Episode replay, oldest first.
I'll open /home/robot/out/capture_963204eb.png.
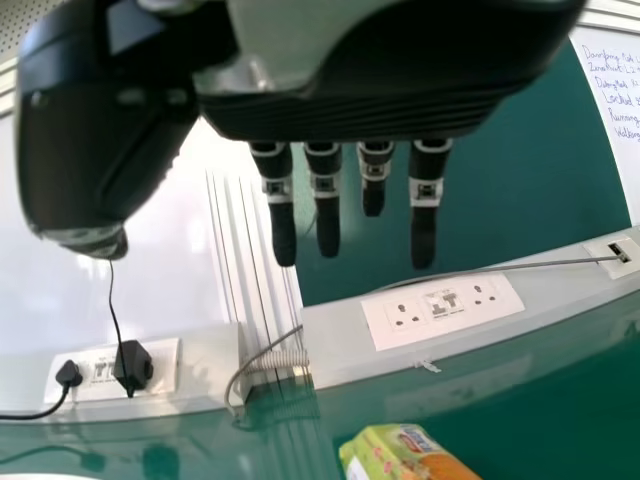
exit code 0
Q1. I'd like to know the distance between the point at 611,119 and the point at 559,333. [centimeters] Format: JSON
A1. {"result_cm": 51}

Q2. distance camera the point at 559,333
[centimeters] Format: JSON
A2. {"result_cm": 44}

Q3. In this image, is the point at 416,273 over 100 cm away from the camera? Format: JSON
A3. {"result": false}

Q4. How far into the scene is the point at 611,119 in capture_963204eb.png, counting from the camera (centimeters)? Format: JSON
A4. {"result_cm": 64}

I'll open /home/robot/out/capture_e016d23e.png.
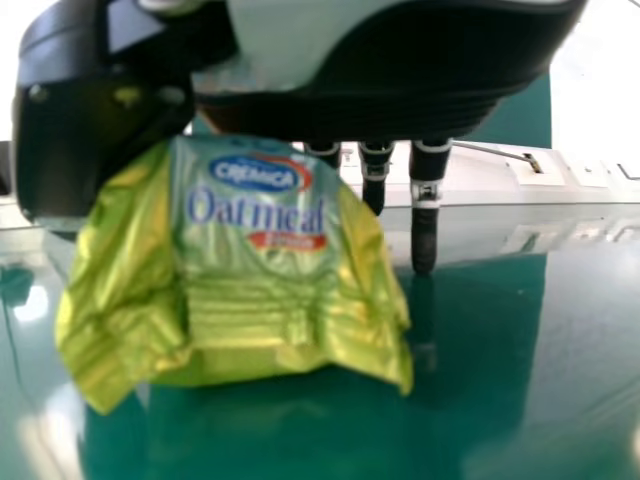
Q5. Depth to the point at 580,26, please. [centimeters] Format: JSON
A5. {"result_cm": 65}

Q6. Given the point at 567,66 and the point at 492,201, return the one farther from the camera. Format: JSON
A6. {"result": "point at 567,66"}

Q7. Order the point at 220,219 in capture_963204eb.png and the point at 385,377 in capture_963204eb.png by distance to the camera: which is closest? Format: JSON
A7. {"result": "point at 385,377 in capture_963204eb.png"}

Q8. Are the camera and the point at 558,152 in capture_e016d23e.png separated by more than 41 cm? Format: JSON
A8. {"result": true}

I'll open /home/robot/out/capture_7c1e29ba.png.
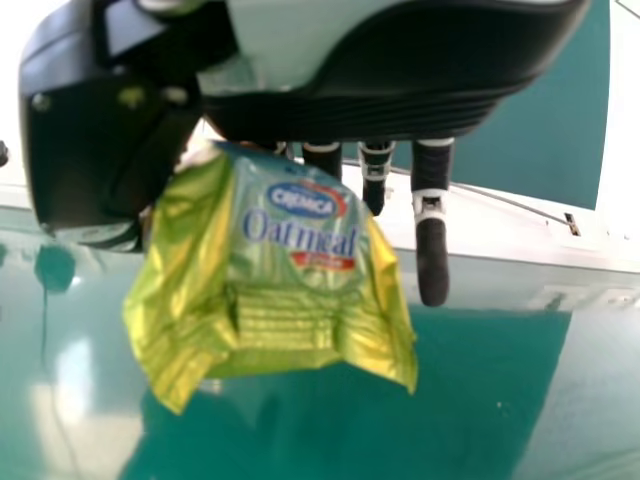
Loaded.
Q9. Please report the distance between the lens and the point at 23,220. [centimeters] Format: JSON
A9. {"result_cm": 36}

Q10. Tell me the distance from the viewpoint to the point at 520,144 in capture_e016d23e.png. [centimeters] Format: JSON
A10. {"result_cm": 63}

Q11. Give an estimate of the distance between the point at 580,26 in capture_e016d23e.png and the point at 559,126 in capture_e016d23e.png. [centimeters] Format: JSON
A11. {"result_cm": 26}

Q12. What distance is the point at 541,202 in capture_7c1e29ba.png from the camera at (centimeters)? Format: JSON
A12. {"result_cm": 57}

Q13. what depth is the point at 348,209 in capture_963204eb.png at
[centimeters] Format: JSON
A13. {"result_cm": 59}

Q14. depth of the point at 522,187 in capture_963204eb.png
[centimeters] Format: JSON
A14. {"result_cm": 61}

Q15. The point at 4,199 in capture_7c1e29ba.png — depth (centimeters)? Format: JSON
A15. {"result_cm": 39}

